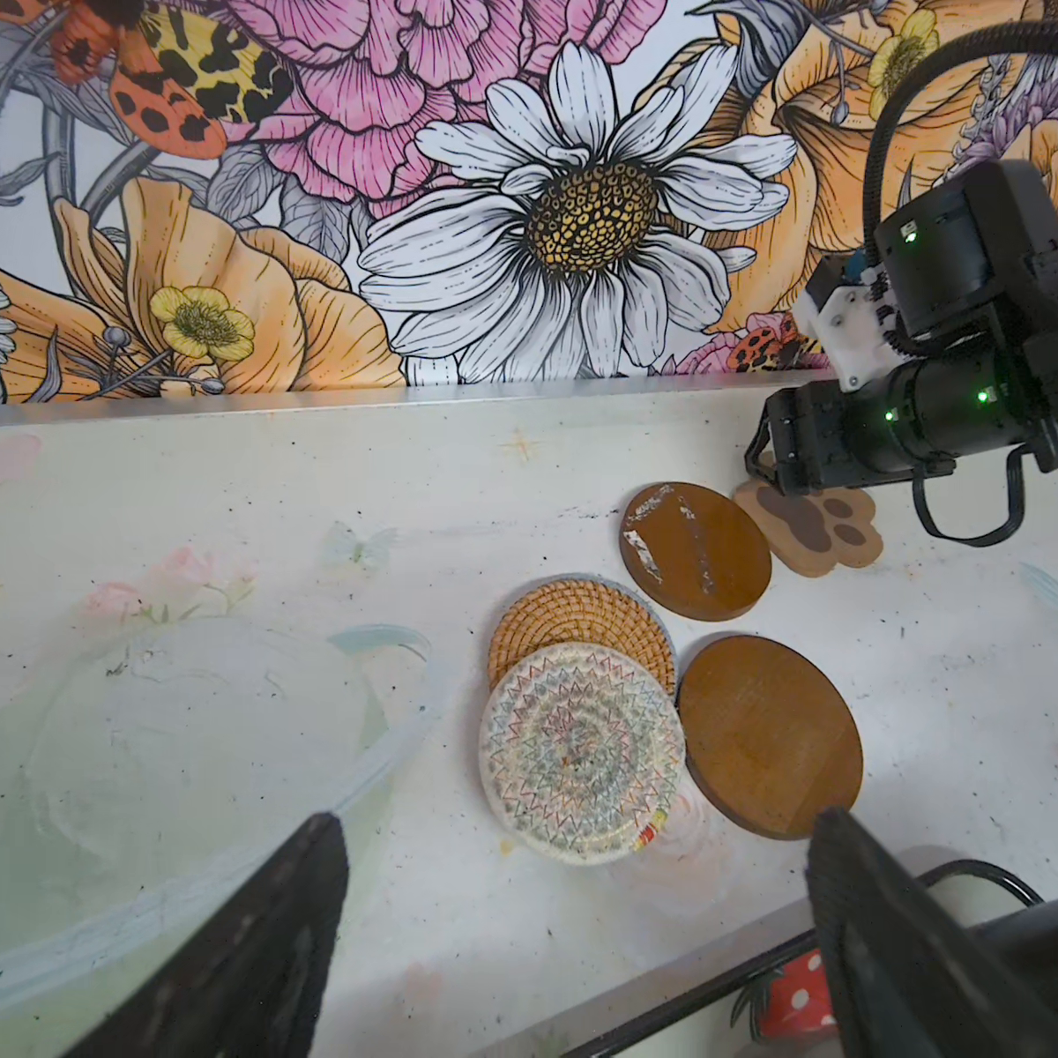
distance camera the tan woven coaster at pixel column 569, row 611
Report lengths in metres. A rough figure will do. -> 0.36m
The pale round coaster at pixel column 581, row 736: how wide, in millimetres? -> 105mm
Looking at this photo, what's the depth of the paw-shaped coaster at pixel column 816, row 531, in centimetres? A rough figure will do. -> 46cm
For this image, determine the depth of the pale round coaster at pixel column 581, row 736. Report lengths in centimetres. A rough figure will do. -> 31cm
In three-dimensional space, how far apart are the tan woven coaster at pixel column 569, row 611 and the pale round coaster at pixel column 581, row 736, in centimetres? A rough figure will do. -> 7cm
